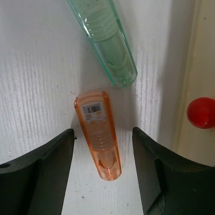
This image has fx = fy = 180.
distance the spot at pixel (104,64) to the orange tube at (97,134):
5.1cm
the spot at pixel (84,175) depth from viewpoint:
16.9cm
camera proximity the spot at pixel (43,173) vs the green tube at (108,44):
the spot at pixel (43,173)
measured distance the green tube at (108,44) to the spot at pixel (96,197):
14.9cm
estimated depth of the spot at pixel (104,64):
12.4cm
